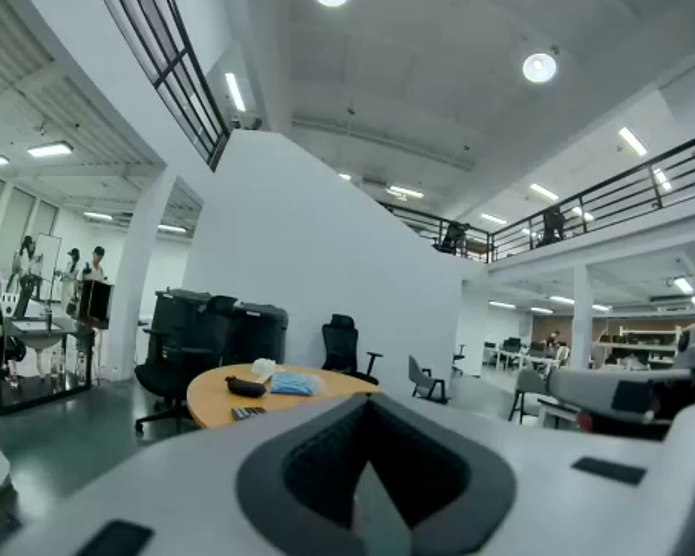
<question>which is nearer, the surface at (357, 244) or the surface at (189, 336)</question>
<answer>surface at (189, 336)</answer>
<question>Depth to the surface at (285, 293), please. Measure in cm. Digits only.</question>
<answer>291</answer>
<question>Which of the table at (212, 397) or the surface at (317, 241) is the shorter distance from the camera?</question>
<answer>table at (212, 397)</answer>
